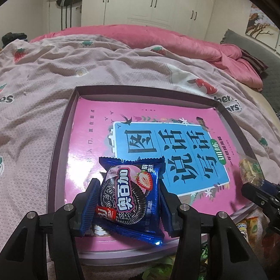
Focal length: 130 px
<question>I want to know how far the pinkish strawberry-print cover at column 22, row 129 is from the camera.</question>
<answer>Around 13.8 centimeters.</answer>
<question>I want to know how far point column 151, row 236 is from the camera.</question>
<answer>Around 8.4 centimeters.</answer>
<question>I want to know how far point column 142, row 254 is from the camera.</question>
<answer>Around 8.1 centimeters.</answer>
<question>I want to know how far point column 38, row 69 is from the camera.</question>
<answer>Around 22.0 centimeters.</answer>
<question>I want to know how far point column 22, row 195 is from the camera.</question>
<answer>Around 9.1 centimeters.</answer>
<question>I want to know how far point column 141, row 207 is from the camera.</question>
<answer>Around 9.3 centimeters.</answer>
